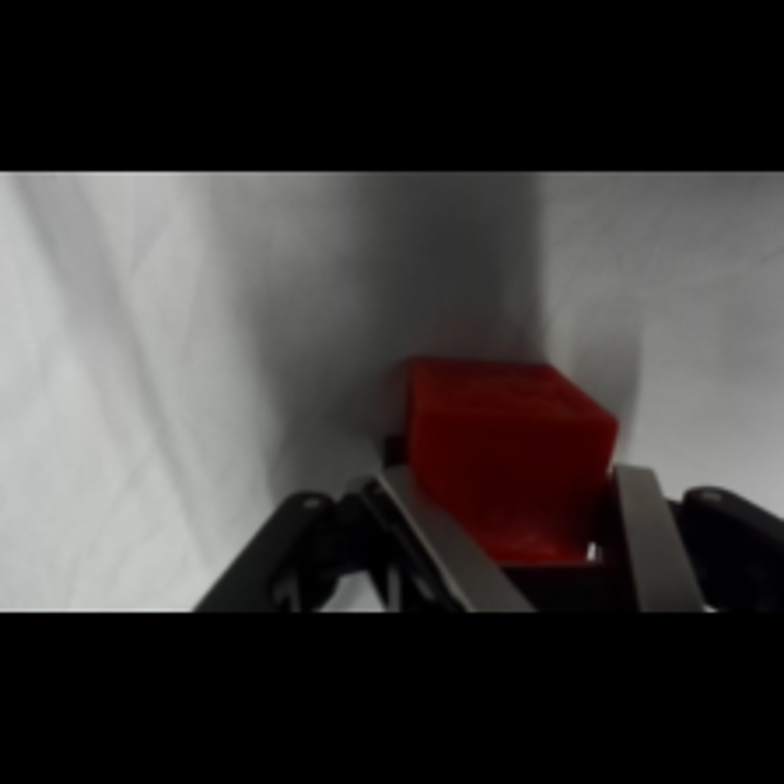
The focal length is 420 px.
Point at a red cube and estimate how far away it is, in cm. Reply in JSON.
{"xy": [519, 456], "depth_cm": 11.0}
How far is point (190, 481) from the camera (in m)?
0.170
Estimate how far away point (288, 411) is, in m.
0.162
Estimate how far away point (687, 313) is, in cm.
15.3
